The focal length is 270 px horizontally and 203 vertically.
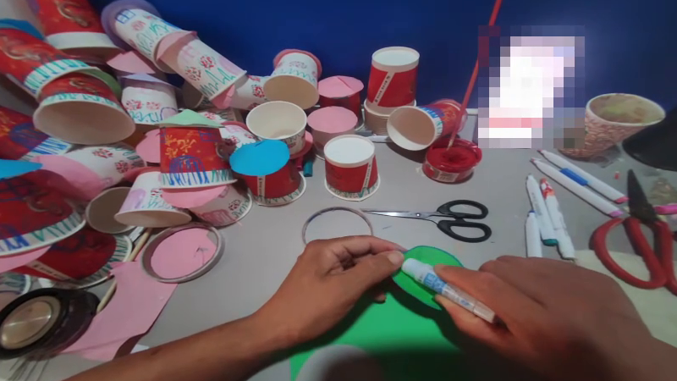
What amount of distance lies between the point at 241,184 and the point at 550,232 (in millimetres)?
349

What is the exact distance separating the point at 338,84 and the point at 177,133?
0.21 meters

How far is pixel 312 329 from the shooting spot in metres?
0.18

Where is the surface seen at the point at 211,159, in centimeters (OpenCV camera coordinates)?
(-12.7, -4.1, 27.3)

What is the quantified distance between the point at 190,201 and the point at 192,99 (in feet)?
0.77

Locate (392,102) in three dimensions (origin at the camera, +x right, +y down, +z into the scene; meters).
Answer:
(0.069, -0.150, 0.339)

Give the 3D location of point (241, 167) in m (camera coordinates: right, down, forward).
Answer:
(-0.100, -0.032, 0.281)

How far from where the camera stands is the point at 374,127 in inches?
15.46

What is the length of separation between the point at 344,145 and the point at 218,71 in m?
0.19

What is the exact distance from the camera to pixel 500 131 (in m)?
0.36

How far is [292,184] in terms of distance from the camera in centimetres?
31.8

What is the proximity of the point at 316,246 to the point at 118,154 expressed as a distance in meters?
0.27

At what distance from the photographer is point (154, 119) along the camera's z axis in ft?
1.04

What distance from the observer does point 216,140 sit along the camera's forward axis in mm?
277

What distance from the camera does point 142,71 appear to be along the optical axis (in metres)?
0.33

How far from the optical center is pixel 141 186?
11.72 inches

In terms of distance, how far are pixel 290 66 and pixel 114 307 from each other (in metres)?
0.39

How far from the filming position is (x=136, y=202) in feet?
0.93
